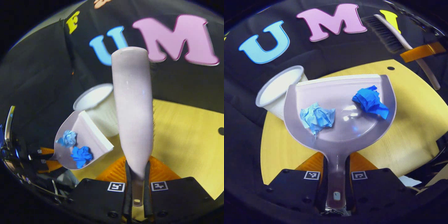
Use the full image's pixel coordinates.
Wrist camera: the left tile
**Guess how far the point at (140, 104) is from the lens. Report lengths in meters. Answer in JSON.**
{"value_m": 0.080}

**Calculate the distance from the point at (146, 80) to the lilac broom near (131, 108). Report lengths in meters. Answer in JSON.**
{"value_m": 0.030}

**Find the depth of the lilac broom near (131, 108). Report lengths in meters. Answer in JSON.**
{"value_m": 0.082}

